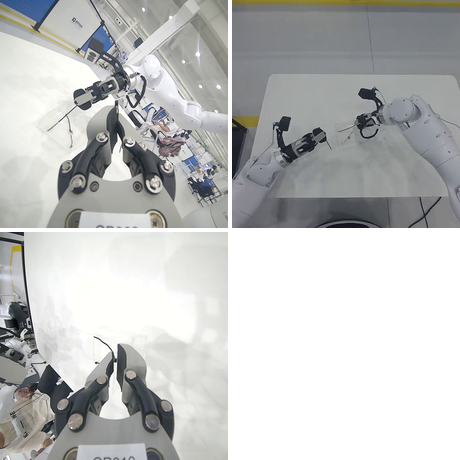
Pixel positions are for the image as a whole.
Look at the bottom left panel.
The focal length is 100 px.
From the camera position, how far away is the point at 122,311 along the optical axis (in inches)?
6.33

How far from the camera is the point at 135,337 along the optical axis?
0.16 meters

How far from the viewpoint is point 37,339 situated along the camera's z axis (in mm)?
455

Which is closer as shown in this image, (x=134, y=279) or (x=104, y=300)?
(x=134, y=279)

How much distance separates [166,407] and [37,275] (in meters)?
0.42

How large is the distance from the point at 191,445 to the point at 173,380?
4.77 inches

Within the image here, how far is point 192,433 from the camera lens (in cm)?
14.7

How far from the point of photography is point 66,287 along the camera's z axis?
0.23 meters

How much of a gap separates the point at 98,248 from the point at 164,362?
198 mm

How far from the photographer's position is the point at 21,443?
760mm

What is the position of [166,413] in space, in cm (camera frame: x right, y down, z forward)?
(3.2, 4.2, 6.2)

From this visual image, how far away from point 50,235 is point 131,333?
28.9 centimetres

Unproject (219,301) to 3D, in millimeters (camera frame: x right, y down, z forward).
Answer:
(101, -42, 91)

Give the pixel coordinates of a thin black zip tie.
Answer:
(104, 343)

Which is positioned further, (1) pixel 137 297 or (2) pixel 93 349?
(2) pixel 93 349

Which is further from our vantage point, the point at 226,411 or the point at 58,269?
the point at 58,269

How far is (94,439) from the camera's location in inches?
2.05

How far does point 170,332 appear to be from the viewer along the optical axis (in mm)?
127
